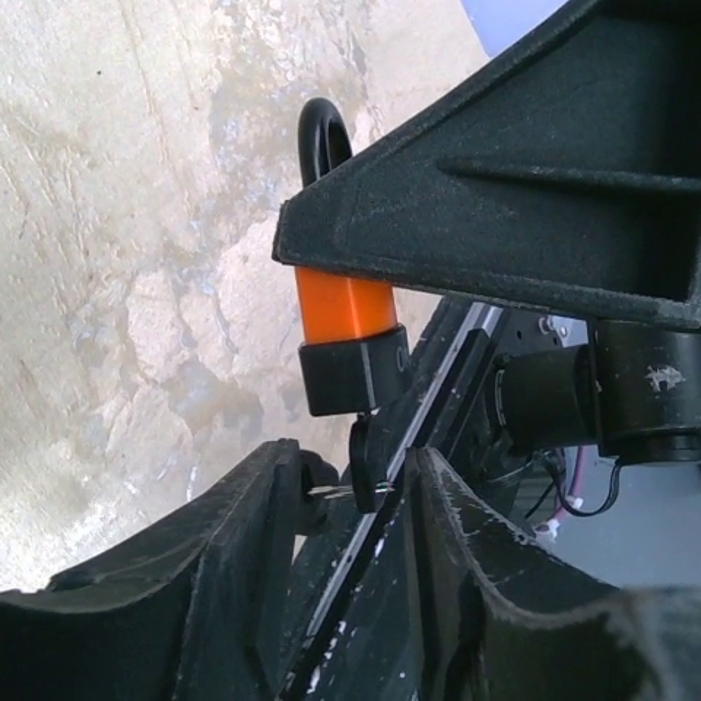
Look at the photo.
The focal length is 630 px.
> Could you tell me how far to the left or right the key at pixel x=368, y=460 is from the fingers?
From here, 0.5 cm right.
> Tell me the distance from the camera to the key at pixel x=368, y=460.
About 13.7 cm.
